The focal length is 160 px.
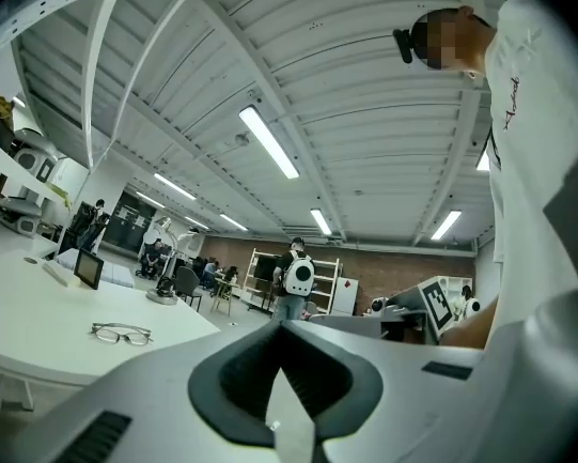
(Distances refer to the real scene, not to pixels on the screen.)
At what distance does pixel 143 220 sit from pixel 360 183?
575.5 cm

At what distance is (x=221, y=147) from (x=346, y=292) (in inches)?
165.01

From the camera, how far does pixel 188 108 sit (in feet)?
5.887

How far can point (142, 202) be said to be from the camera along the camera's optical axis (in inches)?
148.04

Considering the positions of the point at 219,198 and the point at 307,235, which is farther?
the point at 307,235

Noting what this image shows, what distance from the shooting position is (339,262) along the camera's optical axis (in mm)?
4605

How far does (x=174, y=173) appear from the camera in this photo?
349.5 centimetres

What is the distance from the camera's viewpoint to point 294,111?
1.650 meters

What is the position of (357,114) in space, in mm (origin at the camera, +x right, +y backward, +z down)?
(835, -1639, -1392)

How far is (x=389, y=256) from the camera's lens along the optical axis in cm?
422.5

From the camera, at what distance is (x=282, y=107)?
1505mm

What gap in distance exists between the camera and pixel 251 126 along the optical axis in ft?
5.342

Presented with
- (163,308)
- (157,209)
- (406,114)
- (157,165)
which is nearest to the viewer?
(163,308)

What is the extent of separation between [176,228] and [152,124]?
3.134 metres

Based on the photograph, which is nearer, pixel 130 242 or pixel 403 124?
pixel 403 124

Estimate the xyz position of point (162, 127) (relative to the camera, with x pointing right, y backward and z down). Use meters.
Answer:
(-2.049, -1.958, -1.757)

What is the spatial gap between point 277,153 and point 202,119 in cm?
135.2

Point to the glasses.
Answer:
(120,334)
